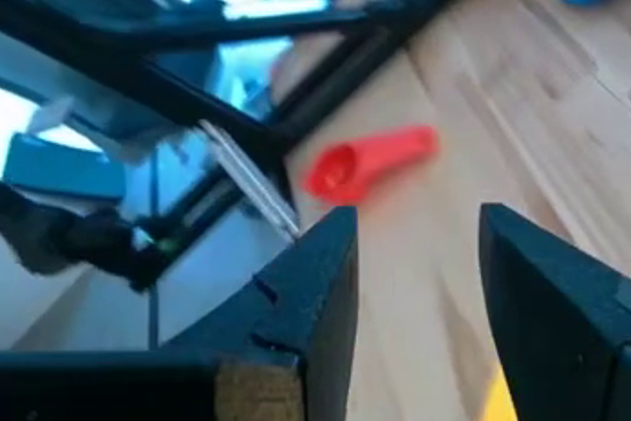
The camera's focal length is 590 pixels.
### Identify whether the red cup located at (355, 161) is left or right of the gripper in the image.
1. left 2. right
1

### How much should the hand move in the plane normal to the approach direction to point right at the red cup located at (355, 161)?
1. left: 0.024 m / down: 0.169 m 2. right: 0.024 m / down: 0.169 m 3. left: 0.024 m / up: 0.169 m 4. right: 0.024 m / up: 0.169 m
1

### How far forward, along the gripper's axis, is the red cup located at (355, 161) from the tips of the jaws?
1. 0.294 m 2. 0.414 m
2

